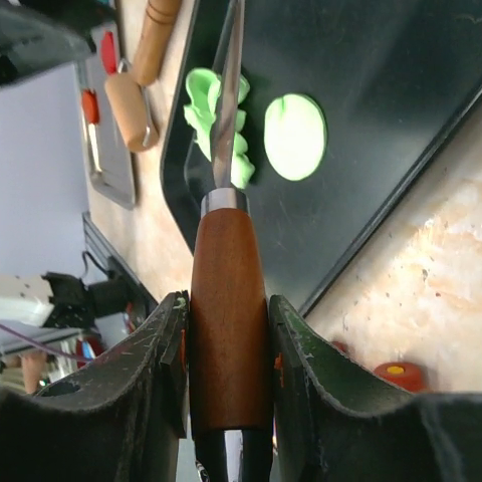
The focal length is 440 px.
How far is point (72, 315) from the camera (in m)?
0.694
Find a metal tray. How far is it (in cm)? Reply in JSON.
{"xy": [397, 60], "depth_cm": 22.7}
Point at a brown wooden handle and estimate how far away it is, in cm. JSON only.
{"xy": [231, 404], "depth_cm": 10.9}
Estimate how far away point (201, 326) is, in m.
0.125
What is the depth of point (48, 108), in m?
0.868
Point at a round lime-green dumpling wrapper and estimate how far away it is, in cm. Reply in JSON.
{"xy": [293, 133], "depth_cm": 30.2}
